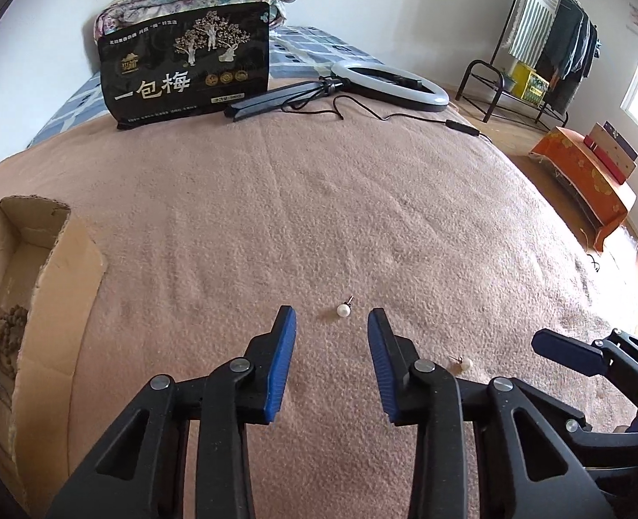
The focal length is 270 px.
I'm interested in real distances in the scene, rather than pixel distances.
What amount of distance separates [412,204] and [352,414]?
192 millimetres

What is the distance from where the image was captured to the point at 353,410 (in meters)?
0.139

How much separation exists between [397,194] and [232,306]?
18.2 cm

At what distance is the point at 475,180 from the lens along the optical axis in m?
0.291

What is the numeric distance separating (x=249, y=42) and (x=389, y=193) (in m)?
0.262

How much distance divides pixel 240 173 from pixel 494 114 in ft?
6.801

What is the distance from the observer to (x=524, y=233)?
0.821 ft

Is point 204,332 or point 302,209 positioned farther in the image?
point 302,209

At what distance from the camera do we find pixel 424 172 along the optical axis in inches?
11.03

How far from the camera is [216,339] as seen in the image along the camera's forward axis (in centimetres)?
15.3

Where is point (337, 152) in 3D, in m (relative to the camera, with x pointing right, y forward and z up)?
(0.020, 0.279, 0.117)

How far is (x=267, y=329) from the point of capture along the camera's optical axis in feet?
0.529

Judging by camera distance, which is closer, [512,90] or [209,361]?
[209,361]

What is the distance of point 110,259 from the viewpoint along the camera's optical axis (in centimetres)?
16.9

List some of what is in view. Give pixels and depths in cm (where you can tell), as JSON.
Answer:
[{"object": "orange-covered bench", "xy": [589, 181]}, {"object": "cardboard box", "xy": [54, 286]}, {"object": "clothes rack", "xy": [546, 50]}, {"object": "black snack bag", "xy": [184, 63], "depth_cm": 24.0}, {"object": "pink blanket", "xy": [284, 199], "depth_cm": 22.8}, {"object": "ring light", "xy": [389, 83]}]

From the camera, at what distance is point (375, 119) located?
0.343m

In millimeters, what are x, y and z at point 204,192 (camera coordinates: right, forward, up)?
(-104, 221, 60)

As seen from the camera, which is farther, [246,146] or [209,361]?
[246,146]
